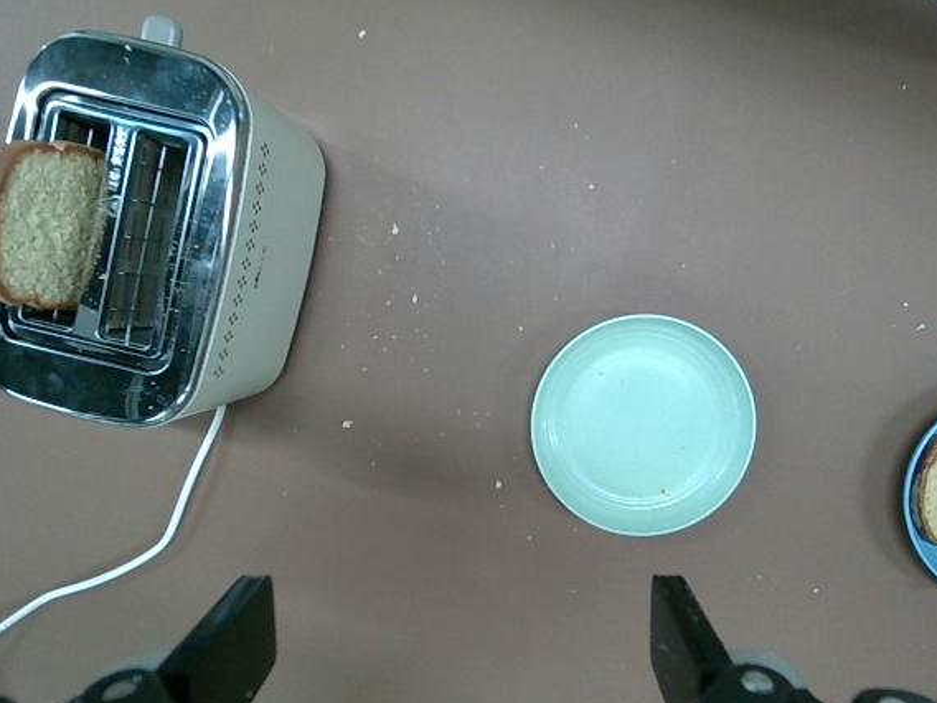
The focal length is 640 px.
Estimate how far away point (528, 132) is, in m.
0.58
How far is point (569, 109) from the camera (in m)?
0.57
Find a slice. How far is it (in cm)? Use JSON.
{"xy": [35, 192], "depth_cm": 38.1}
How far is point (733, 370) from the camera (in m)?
0.57
